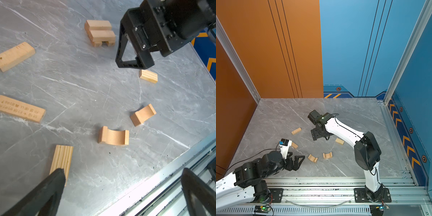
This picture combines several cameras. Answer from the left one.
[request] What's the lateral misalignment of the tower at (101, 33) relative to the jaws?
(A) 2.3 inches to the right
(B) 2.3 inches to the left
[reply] (B) 2.3 inches to the left
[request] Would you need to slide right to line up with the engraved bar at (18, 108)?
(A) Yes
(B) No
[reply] (B) No
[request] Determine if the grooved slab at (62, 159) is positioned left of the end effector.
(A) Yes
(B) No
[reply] (A) Yes
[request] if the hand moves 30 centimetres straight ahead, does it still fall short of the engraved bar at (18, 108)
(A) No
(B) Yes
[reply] (A) No
